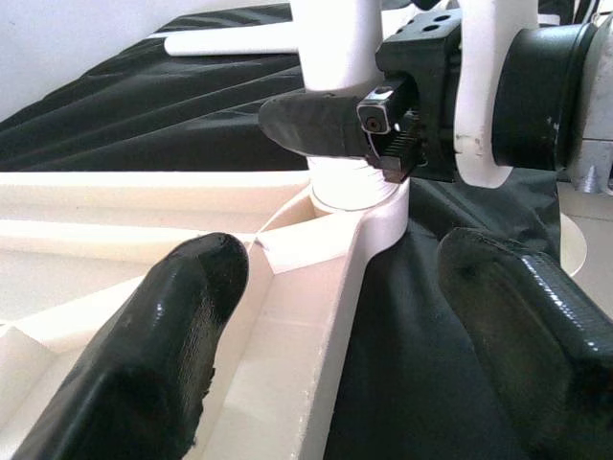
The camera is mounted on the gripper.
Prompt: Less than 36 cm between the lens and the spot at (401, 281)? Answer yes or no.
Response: Yes

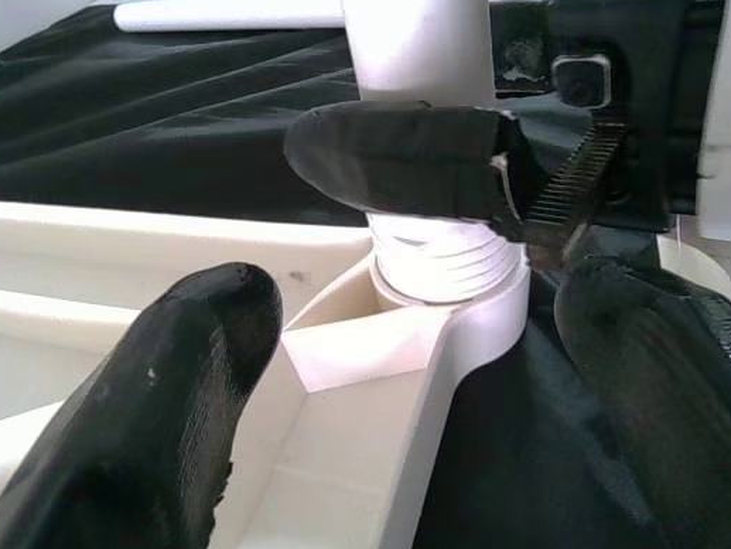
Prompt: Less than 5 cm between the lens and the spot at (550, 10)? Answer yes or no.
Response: No

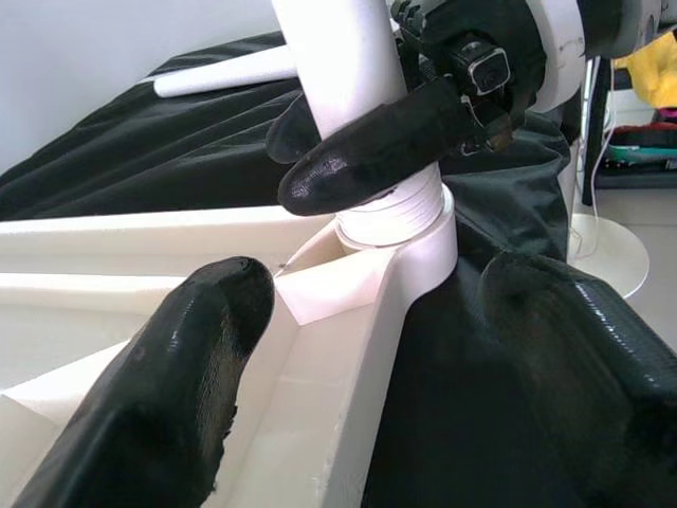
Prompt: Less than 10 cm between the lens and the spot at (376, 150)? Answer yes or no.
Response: No

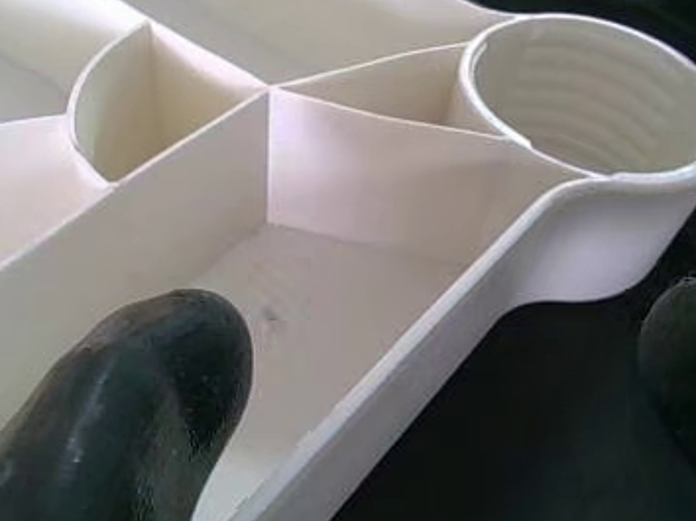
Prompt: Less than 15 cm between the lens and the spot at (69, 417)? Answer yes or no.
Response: Yes

